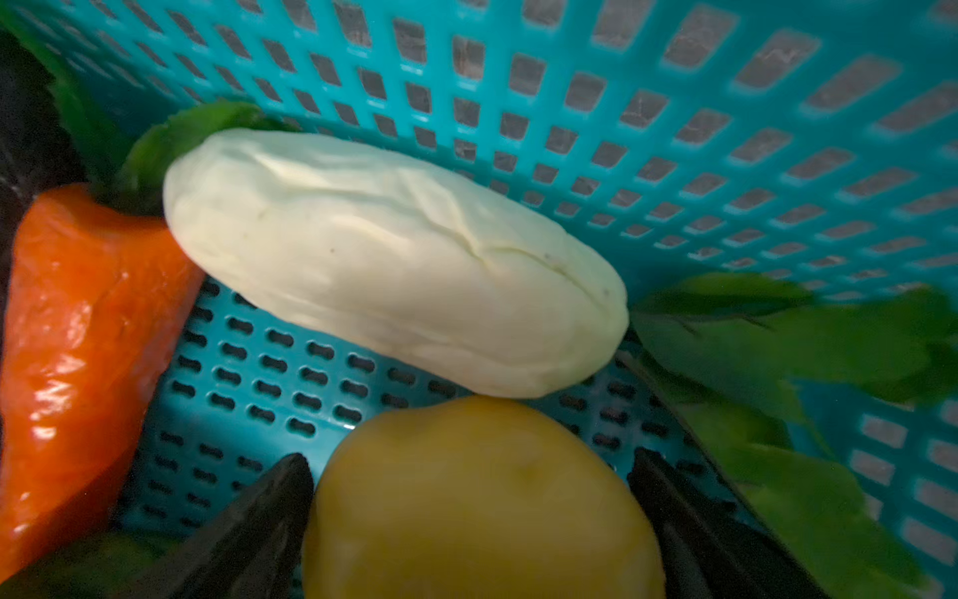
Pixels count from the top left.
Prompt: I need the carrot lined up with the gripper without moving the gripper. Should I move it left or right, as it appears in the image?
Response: right

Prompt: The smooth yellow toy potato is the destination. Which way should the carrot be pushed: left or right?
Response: right

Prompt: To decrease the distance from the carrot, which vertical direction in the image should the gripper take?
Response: up

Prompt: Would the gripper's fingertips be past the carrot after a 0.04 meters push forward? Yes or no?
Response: yes

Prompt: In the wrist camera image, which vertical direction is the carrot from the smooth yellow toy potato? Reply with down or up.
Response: up

